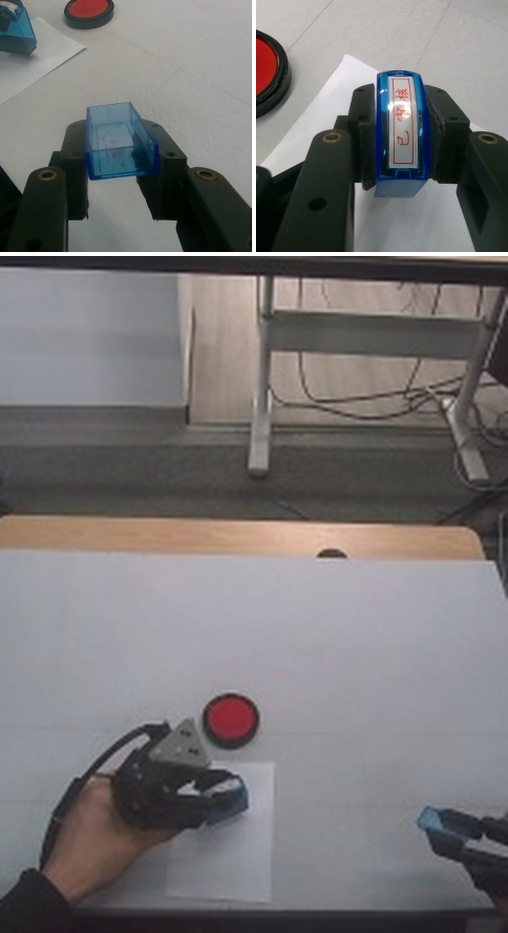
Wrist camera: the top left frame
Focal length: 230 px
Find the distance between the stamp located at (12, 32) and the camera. 23.4 centimetres
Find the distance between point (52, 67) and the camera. 25.9 centimetres
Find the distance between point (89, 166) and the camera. 7.8 centimetres
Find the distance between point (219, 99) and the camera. 23.2 centimetres
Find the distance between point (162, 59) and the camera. 26.4 centimetres
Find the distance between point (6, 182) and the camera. 18.9 centimetres
